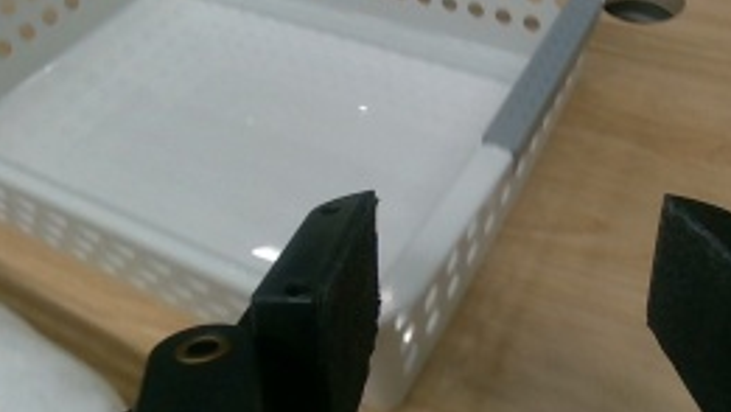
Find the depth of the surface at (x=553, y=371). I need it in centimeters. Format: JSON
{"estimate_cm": 20.3}
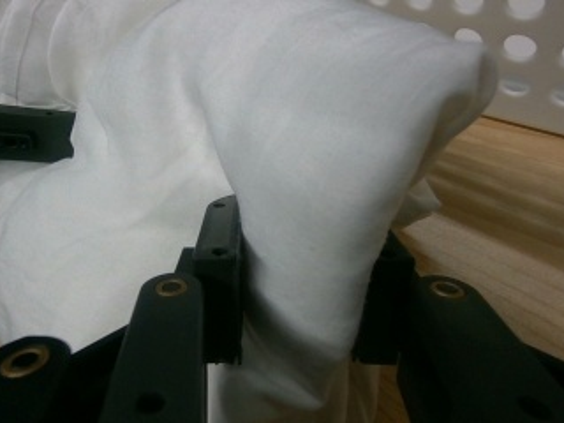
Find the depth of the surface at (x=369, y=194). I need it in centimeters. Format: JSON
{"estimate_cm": 7.0}
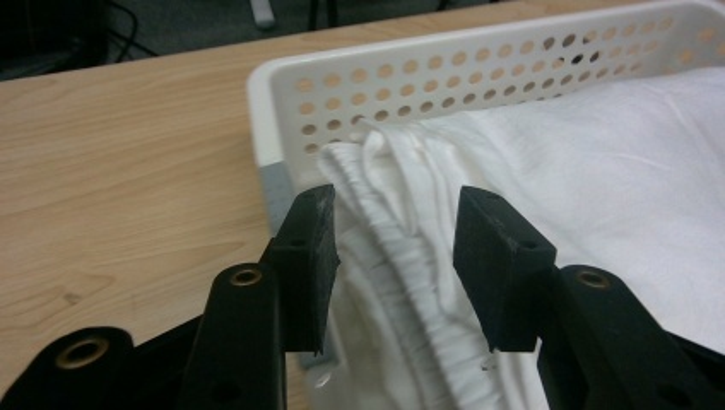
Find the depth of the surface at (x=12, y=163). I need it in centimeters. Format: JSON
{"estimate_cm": 24.5}
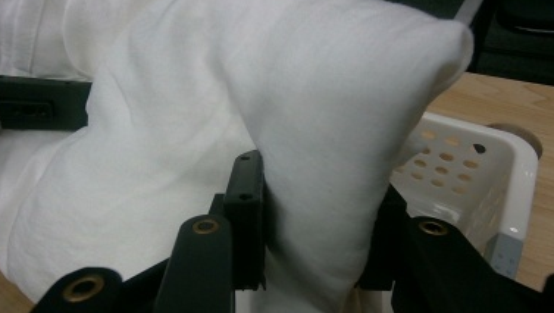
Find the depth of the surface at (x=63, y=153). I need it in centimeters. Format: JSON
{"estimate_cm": 14.5}
